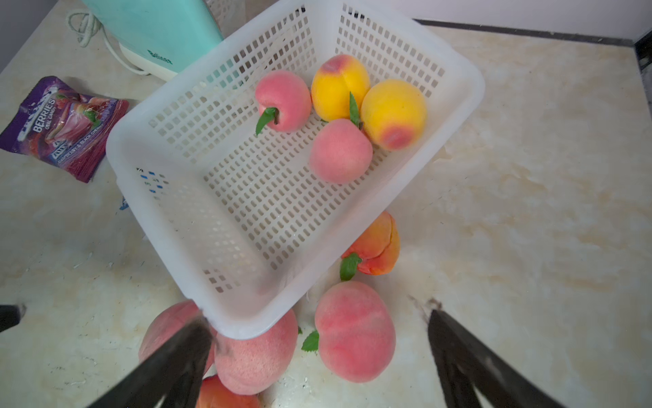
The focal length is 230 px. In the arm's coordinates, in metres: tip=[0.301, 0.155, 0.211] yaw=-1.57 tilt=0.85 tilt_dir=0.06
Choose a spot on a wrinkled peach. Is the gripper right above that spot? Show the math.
Wrinkled peach: pixel (354, 325)
Spot straight below the gripper: (329, 309)
Offset right in the image: about 0.022 m
Offset up in the image: about -0.011 m
Image right, in the arm's axes = (cos(yaw), sin(yaw)) = (cos(-1.57), sin(-1.57)) = (0.001, -1.000)
Image up, in the arm's axes = (-sin(yaw), cos(yaw)) = (1.000, 0.001)
Move = offset right * image right + offset up * image up = 0.022 * (0.001, -1.000) + (-0.011) * (1.000, 0.001) = (-0.011, -0.022) m
Goal = tip + move = (0.301, 0.155) + (-0.011, -0.022) = (0.290, 0.133) m
Length of the move = sqrt((-0.011)^2 + (-0.022)^2) = 0.025 m
Lined up (within 0.02 m)? 0.025 >= 0.02, so no
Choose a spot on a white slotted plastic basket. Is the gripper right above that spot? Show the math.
White slotted plastic basket: pixel (248, 227)
Spot straight below the gripper: (329, 309)
Offset right in the image: about -0.112 m
Offset up in the image: about 0.091 m
Image right, in the arm's axes = (cos(yaw), sin(yaw)) = (cos(-1.57), sin(-1.57)) = (0.001, -1.000)
Image up, in the arm's axes = (-sin(yaw), cos(yaw)) = (1.000, 0.001)
Move = offset right * image right + offset up * image up = -0.112 * (0.001, -1.000) + 0.091 * (1.000, 0.001) = (0.091, 0.112) m
Goal = tip + move = (0.301, 0.155) + (0.091, 0.112) = (0.392, 0.267) m
Length of the move = sqrt(0.091^2 + 0.112^2) = 0.144 m
Lined up (within 0.02 m)? 0.144 >= 0.02, so no
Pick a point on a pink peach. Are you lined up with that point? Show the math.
Pink peach: pixel (342, 150)
Spot straight below the gripper: (329, 309)
Offset right in the image: about 0.017 m
Offset up in the image: about 0.157 m
Image right, in the arm's axes = (cos(yaw), sin(yaw)) = (cos(-1.57), sin(-1.57)) = (0.001, -1.000)
Image up, in the arm's axes = (-sin(yaw), cos(yaw)) = (1.000, 0.001)
Move = offset right * image right + offset up * image up = 0.017 * (0.001, -1.000) + 0.157 * (1.000, 0.001) = (0.157, -0.017) m
Goal = tip + move = (0.301, 0.155) + (0.157, -0.017) = (0.458, 0.138) m
Length of the move = sqrt(0.157^2 + (-0.017)^2) = 0.158 m
Lined up (within 0.02 m)? 0.158 >= 0.02, so no
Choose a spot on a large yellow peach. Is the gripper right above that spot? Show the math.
Large yellow peach: pixel (340, 78)
Spot straight below the gripper: (329, 309)
Offset right in the image: about 0.017 m
Offset up in the image: about 0.249 m
Image right, in the arm's axes = (cos(yaw), sin(yaw)) = (cos(-1.57), sin(-1.57)) = (0.001, -1.000)
Image up, in the arm's axes = (-sin(yaw), cos(yaw)) = (1.000, 0.001)
Move = offset right * image right + offset up * image up = 0.017 * (0.001, -1.000) + 0.249 * (1.000, 0.001) = (0.249, -0.017) m
Goal = tip + move = (0.301, 0.155) + (0.249, -0.017) = (0.550, 0.138) m
Length of the move = sqrt(0.249^2 + (-0.017)^2) = 0.250 m
Lined up (within 0.02 m)? 0.250 >= 0.02, so no
